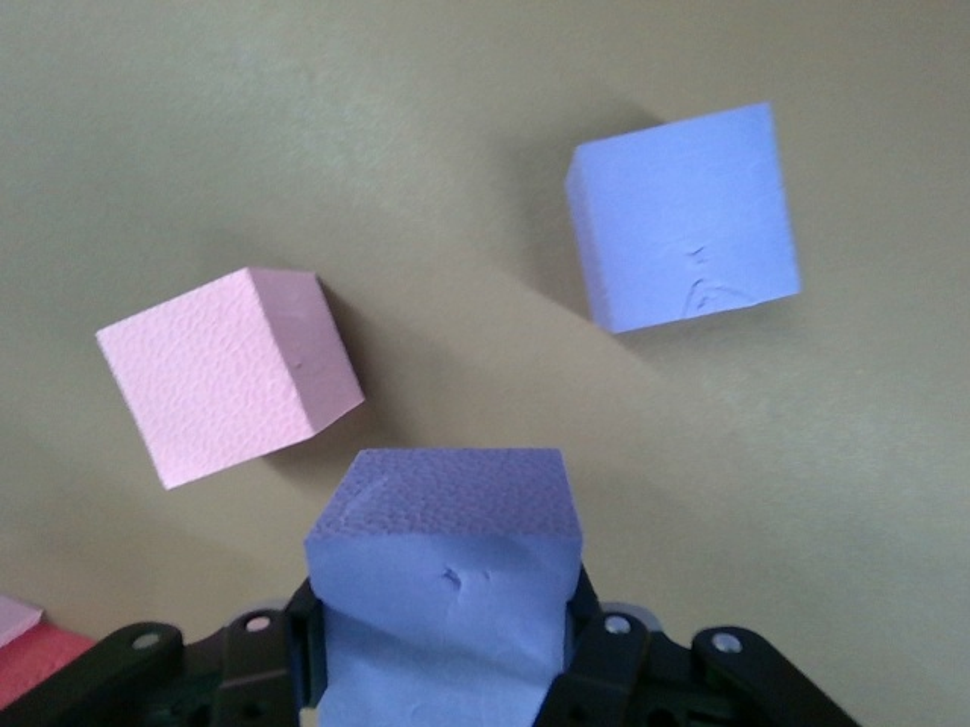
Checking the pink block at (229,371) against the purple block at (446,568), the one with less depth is the purple block.
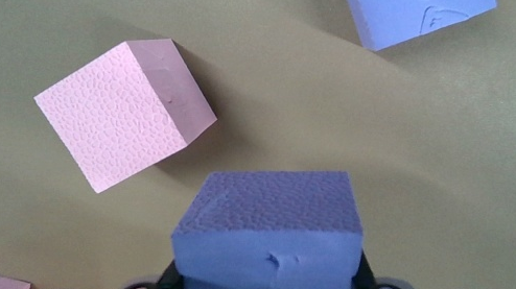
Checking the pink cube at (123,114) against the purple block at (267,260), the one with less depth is the purple block.
